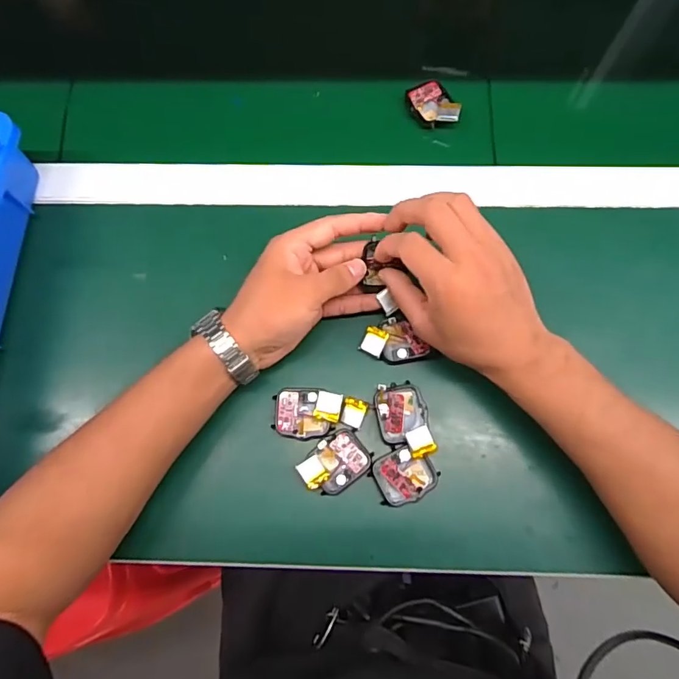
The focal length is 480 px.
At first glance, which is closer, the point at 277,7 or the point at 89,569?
the point at 89,569

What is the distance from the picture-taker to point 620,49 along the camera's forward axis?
0.778m

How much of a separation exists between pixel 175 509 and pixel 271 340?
0.485ft

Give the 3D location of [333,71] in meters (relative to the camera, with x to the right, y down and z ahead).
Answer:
(-0.016, -0.654, 1.176)

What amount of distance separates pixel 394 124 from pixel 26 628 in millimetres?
490

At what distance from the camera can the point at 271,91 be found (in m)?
0.457

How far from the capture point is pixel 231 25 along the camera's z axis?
3.700ft

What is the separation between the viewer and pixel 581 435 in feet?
1.036

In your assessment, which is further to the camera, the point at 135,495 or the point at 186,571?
the point at 186,571

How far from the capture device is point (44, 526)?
29.3 cm

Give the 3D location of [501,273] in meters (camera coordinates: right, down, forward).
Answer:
(0.105, -0.043, 0.312)

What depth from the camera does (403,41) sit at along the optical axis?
1.092m

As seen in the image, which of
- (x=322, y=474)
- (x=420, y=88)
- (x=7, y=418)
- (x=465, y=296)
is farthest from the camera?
(x=420, y=88)

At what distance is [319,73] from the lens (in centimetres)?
117.6

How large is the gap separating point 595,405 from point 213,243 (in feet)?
1.080

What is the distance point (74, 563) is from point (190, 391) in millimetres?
131

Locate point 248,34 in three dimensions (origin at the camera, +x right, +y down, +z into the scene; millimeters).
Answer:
(-214, -720, 1137)

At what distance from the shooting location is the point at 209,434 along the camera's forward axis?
36.6 centimetres

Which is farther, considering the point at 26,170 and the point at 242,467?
the point at 26,170

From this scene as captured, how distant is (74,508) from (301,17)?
1165 mm

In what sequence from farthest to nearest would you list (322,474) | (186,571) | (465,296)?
1. (186,571)
2. (322,474)
3. (465,296)

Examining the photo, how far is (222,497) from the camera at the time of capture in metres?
0.369

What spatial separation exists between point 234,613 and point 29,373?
33.4 centimetres
